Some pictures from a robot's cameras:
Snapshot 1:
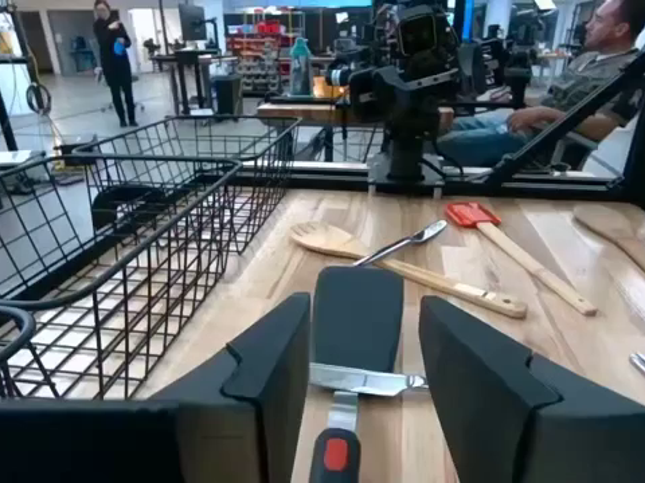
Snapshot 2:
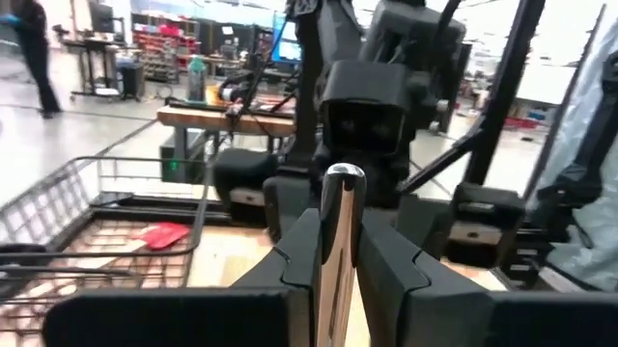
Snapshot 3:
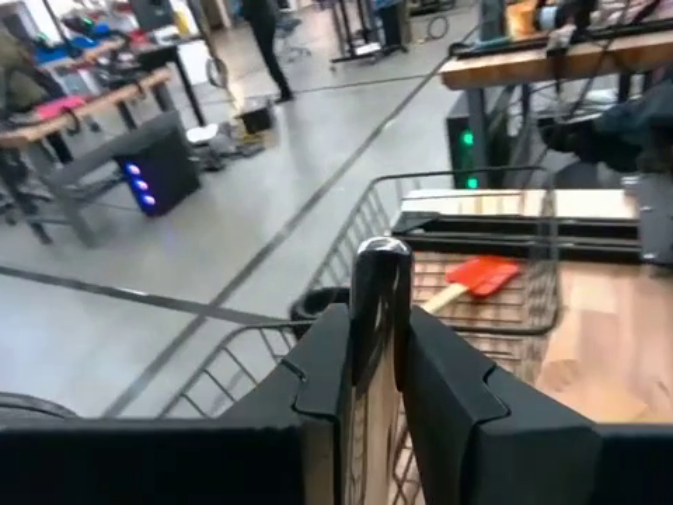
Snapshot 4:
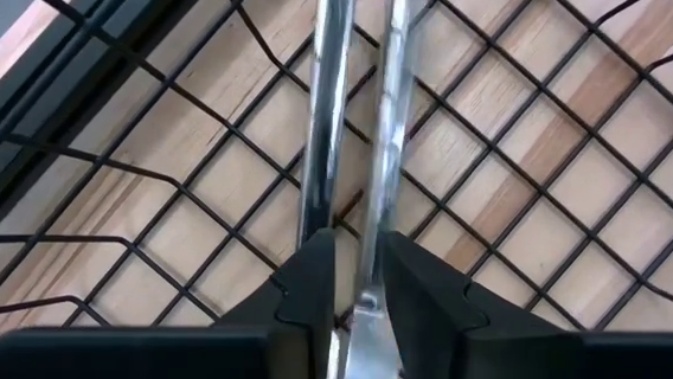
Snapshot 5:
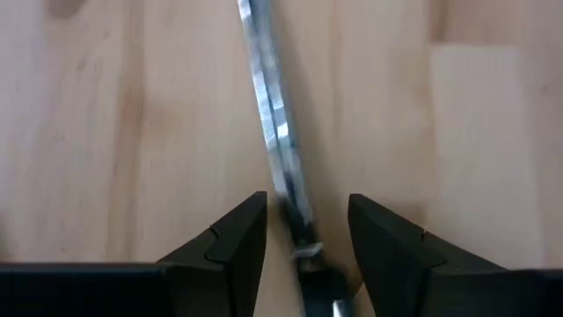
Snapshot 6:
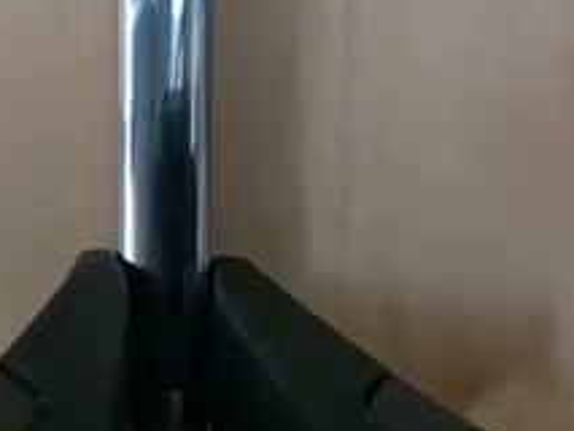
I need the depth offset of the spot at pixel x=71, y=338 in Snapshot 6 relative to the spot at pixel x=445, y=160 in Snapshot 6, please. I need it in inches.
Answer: -1.5 in, approximately.
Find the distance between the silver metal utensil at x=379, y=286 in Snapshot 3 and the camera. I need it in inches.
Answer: Roughly 3.7 in from the viewpoint.
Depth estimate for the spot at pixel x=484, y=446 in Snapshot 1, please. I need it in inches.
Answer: Roughly 2.8 in.
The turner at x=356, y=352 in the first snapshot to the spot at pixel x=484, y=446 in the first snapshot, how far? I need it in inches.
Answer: Roughly 9.6 in in a straight line.
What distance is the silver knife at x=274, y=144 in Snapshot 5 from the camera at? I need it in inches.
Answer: Looks like 4.5 in.
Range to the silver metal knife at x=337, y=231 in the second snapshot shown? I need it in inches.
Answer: I'd say 3.7 in.
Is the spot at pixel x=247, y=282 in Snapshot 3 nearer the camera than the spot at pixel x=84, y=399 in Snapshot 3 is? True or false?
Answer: false
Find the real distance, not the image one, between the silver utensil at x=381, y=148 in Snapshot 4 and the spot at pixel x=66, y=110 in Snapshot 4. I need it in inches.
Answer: Approximately 4.1 in.
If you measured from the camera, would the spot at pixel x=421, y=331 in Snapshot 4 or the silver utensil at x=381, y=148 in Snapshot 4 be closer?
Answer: The spot at pixel x=421, y=331 in Snapshot 4 sits closer.
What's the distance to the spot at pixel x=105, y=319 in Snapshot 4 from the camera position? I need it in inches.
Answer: Close to 5.4 in.
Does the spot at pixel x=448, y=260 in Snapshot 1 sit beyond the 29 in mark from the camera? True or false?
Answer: false
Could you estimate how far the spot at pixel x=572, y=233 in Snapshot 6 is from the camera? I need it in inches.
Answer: That's 4.8 in.
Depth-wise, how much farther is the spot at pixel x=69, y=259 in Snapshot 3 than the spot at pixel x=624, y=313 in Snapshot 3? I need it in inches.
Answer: Something like 98.1 in.
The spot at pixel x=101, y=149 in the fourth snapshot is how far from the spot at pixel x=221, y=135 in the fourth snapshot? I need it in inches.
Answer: About 1.7 in, straight-line.
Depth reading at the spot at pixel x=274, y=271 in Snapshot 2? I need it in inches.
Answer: I'd say 2.6 in.
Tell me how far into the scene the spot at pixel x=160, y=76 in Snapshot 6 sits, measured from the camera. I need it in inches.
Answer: It's about 4.1 in away.
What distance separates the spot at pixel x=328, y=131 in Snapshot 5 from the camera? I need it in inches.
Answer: The spot at pixel x=328, y=131 in Snapshot 5 sits about 4.7 in away.
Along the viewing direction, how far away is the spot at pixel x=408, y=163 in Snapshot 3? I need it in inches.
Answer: Depth: 113.1 in.
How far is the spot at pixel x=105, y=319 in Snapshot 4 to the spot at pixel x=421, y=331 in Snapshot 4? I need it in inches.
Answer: That's roughly 4.8 in.
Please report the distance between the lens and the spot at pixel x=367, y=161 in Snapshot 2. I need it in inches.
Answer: 7.7 in or so.
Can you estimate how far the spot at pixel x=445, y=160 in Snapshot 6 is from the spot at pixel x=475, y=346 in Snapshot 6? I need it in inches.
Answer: Best guess: 0.9 in.
